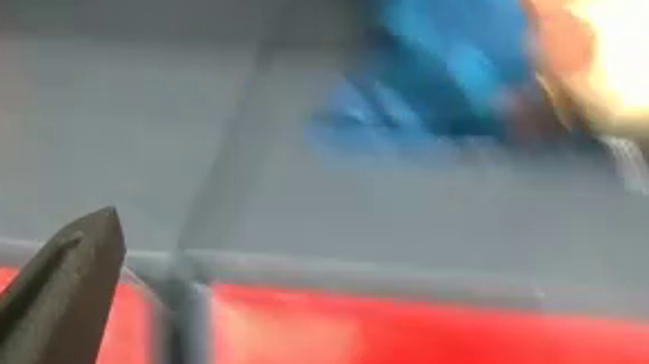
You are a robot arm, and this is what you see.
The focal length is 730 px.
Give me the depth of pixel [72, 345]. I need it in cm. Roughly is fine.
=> Roughly 10 cm.
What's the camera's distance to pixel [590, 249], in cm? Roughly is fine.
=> Roughly 21 cm.
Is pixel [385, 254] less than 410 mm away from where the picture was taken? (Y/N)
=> Y.
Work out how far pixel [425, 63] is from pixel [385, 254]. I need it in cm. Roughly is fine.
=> Roughly 6 cm.
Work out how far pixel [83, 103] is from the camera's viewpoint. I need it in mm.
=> Roughly 288 mm.
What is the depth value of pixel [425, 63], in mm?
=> Roughly 235 mm.
